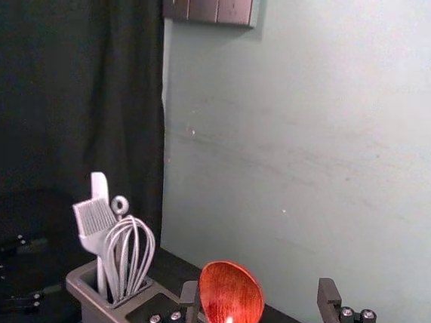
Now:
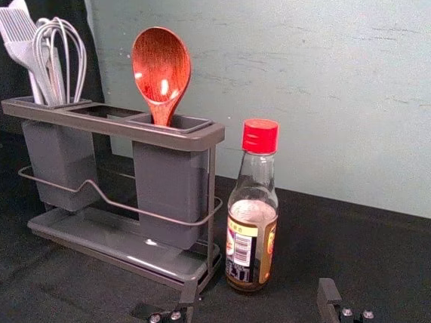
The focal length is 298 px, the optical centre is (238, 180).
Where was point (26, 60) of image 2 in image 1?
[97, 249]
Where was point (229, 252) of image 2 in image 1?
out of view
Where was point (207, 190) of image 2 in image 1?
out of view
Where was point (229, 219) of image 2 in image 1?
out of view
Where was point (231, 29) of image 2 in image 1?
[300, 129]
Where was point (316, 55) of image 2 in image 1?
[389, 172]
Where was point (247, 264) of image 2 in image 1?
out of view
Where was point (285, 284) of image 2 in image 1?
out of view
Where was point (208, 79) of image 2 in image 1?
[268, 171]
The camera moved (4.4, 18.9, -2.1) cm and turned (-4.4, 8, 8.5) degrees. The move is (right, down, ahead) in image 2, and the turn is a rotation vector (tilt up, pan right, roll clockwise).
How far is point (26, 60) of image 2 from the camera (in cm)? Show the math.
Match in image 1: (97, 249)
Lens distortion: small
With the camera's turn undone = (97, 249) rotated by (4.4, -8, -8.5) degrees = (57, 254)
Disparity in y = 254 − 60 = 194 px
Pixels from centre = 254 − 180 = 74 px
Depth = (focal length × move down − pixels from centre × move ahead) / disparity = (298 × 18.9 − 74 × (-2.1)) / 194 = (5632.2 − (-155.4)) / 194 = 5787.6 / 194 = 29.8 cm
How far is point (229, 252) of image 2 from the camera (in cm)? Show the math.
Match in image 1: out of view, so can't triangulate
Depth by eye ≈ 29.6 cm
